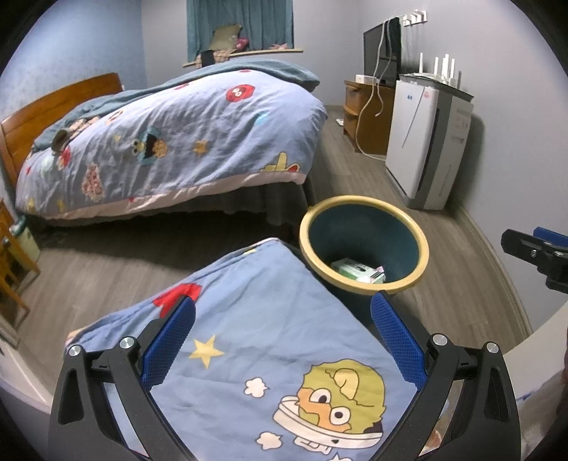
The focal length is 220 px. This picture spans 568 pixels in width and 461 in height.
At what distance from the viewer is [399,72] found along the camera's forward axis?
856 millimetres

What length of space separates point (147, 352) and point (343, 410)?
0.26 metres

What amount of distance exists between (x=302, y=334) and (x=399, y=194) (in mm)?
960

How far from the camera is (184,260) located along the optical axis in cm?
71.1

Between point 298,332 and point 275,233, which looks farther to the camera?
point 275,233

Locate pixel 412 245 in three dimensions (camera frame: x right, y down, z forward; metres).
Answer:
(0.273, 0.025, 0.409)

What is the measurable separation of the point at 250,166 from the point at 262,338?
1.100 feet

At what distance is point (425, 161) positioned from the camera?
2.441 ft

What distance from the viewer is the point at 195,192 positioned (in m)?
0.52

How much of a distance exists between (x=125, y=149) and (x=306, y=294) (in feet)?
2.28

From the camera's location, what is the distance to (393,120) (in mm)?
942

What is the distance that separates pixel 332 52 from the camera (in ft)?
6.71

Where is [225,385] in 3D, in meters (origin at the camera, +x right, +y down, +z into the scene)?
(-0.078, 0.204, 0.236)

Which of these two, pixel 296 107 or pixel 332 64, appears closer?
pixel 296 107

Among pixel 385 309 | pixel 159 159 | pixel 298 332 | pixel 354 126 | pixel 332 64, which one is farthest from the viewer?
pixel 332 64

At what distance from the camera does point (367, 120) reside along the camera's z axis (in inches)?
47.67

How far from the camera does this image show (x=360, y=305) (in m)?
0.36

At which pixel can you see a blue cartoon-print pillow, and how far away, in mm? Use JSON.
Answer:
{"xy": [269, 354], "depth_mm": 269}
